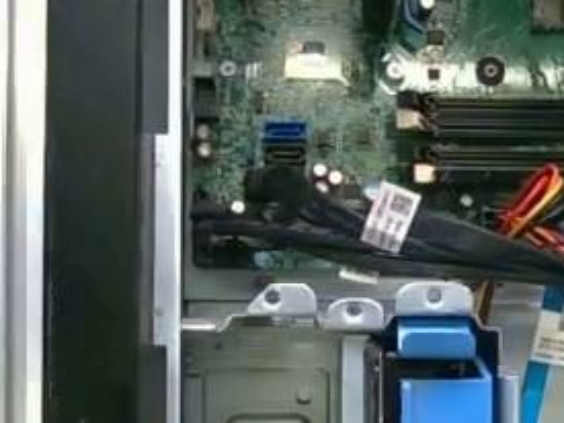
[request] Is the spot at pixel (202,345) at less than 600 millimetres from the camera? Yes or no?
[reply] yes
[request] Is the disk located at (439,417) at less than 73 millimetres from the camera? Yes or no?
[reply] no
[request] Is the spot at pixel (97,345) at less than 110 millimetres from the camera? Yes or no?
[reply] no
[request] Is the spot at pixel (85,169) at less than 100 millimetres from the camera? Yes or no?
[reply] no
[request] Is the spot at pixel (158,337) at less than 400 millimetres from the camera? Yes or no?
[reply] yes
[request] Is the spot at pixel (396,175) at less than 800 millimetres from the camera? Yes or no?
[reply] yes
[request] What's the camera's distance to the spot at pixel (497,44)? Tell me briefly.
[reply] It's about 332 millimetres away.
